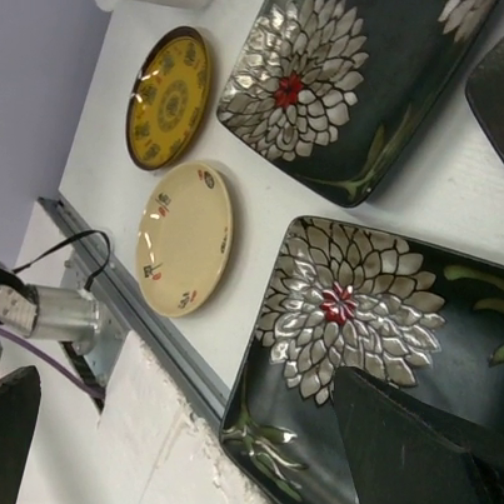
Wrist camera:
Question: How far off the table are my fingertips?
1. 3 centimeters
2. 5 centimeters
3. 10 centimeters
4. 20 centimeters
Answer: 4. 20 centimeters

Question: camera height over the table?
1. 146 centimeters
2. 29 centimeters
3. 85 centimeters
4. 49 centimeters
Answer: 2. 29 centimeters

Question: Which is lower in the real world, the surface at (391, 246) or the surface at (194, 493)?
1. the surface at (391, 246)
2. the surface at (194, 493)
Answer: 2. the surface at (194, 493)

